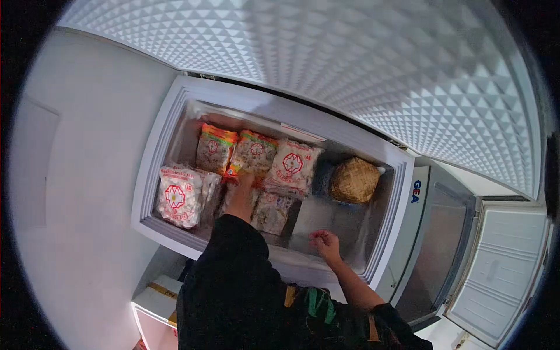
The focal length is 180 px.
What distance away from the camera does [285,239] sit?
852 mm

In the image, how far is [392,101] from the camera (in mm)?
218

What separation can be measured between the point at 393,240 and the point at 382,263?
90 millimetres

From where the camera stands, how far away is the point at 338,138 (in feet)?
1.764

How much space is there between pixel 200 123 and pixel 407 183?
833 mm

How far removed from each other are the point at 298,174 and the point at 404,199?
0.402m

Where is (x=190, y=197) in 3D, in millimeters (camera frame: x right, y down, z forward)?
(-272, 57, 472)

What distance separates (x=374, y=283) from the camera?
1.638 feet

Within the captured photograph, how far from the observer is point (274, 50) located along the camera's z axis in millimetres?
194

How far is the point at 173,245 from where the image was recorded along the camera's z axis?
414 mm

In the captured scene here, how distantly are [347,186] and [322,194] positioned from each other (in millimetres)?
296

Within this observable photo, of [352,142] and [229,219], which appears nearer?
[229,219]

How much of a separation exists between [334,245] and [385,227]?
0.729ft

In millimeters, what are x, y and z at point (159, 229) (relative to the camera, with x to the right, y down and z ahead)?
(-380, 157, 435)

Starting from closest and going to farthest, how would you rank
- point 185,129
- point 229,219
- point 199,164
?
point 229,219 < point 185,129 < point 199,164

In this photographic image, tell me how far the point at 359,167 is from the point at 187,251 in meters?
0.613

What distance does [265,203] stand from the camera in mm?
799

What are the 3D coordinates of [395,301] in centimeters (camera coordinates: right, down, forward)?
(47.2, 52.3, 51.3)

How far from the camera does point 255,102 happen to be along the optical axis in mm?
485

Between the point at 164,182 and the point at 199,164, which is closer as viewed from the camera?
the point at 164,182

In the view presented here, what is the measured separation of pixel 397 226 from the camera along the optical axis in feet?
1.688

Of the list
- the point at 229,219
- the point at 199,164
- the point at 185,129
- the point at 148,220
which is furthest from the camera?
the point at 199,164
